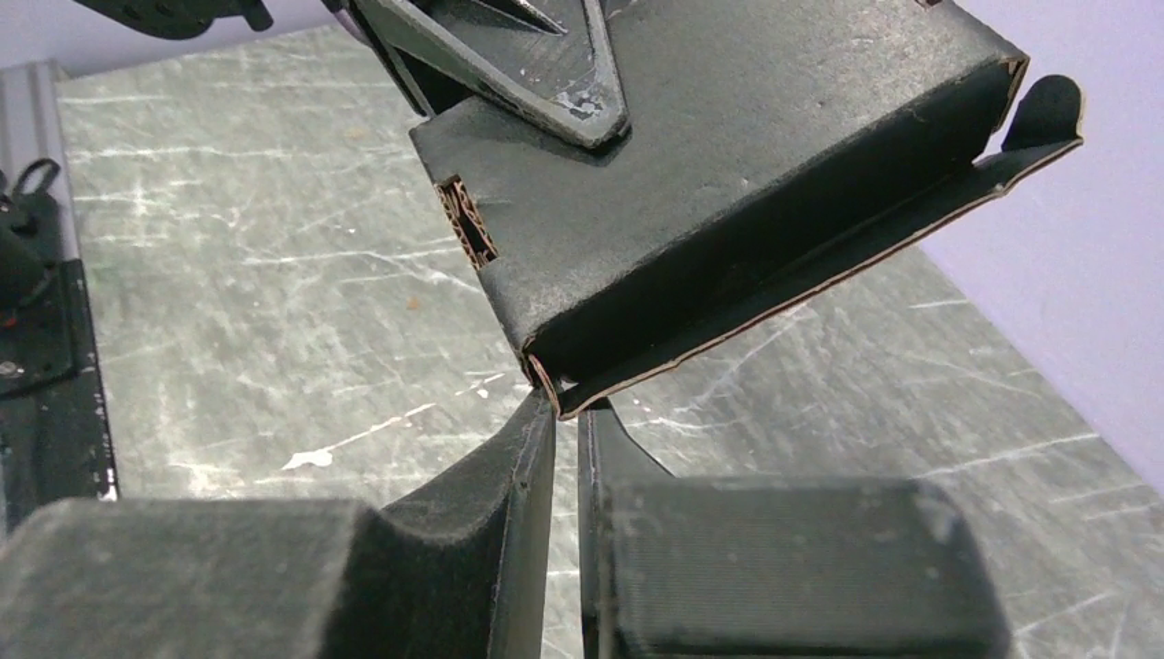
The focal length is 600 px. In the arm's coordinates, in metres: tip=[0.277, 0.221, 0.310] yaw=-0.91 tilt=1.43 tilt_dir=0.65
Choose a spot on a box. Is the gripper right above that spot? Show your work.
Box: pixel (818, 109)
Where the gripper would land: (569, 401)
Gap right in the picture ≈ 0.052 m
Gap up in the picture ≈ 0.051 m
Picture right, in the arm's axes = (cos(yaw), sin(yaw)) = (cos(-0.91), sin(-0.91)) = (0.614, -0.790)
Picture up, in the arm's axes = (-sin(yaw), cos(yaw)) = (0.790, 0.614)
Move = gap right × picture right + gap up × picture up = 0.052 × (0.614, -0.790) + 0.051 × (0.790, 0.614) = (0.072, -0.010) m
New position = tip + move = (0.277, 0.221) + (0.072, -0.010) = (0.349, 0.211) m
Distance to move = √(0.072² + (-0.010)²) = 0.073 m
Lined up (within 0.02 m)? 0.073 ≥ 0.02, so no
